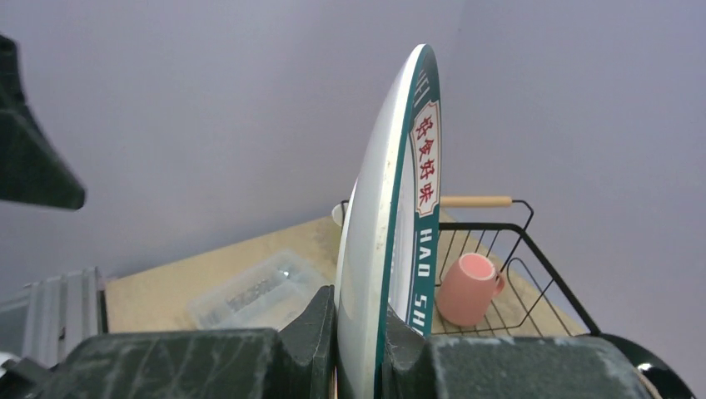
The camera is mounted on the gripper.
Q1. Depth estimate for pixel (217, 243), please. (Unit: centimetres) A rough figure will do.
A1. 74 centimetres.

Q2. What depth does the camera see pixel (83, 101) at in centimetres? A rough figure will do.
A2. 49 centimetres.

Q3. What's the as-the-crow-flies distance from pixel (83, 101) to pixel (604, 230) in centimetres? A rough figure will do.
A3. 82 centimetres.

